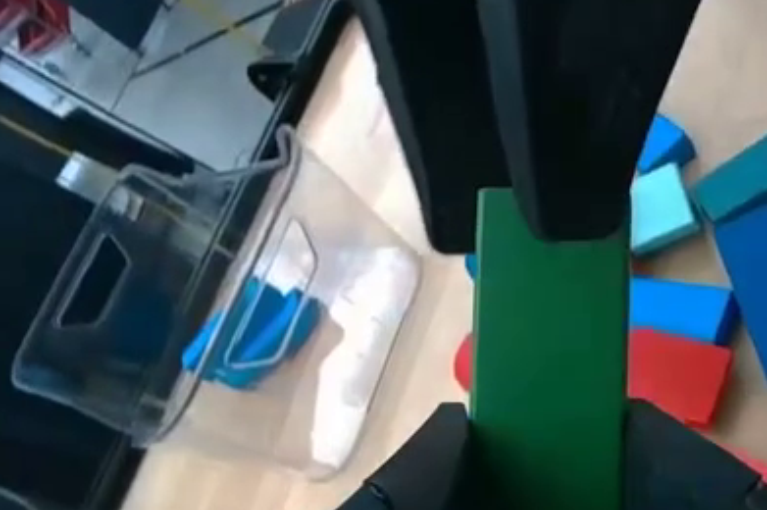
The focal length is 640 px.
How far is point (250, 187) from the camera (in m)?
0.537
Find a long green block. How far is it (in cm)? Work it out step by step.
Position in the image: (550, 287)
Opposite edges: (474, 429), (623, 434)
Apparent size = √((623 - 474)² + (434 - 429)²) = 149 px
Actual size ≈ 2.2 cm
Distance = focal length × actual size / apparent size = 640 × 2.2 / 149 = 9.4 cm
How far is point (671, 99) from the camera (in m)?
0.309
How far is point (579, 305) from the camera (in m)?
0.091
